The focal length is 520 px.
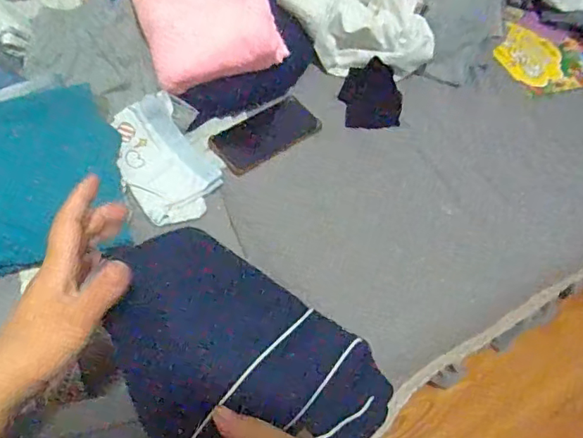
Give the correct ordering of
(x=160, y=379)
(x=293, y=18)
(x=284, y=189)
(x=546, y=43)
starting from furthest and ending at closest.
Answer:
(x=546, y=43)
(x=293, y=18)
(x=284, y=189)
(x=160, y=379)

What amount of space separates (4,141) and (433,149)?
1.882ft

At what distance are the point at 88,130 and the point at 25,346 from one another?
1.334 feet

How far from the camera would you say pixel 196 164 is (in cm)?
70.2

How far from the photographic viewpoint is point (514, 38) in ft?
3.202

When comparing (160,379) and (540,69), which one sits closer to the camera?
(160,379)

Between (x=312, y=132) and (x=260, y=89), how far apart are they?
0.101 m

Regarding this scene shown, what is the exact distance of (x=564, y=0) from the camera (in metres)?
0.994

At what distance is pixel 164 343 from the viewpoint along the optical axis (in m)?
0.376

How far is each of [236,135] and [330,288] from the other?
255mm

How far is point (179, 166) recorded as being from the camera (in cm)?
69.3

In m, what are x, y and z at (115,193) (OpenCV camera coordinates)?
(-0.222, -0.031, 0.642)

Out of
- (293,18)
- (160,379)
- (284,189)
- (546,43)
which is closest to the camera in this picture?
(160,379)

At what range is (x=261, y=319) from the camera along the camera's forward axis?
15.81 inches

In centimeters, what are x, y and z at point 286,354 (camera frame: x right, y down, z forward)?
(-0.5, 10.4, 39.2)

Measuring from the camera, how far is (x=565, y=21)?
98.9cm

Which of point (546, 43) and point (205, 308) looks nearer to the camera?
point (205, 308)

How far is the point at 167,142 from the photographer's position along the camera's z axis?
2.302ft

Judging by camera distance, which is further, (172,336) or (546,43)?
(546,43)

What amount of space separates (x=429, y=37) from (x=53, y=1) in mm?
558

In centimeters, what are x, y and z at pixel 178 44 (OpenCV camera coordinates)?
(-15.2, -23.0, 70.0)

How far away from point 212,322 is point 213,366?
33mm

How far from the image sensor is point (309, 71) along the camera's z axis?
0.819m
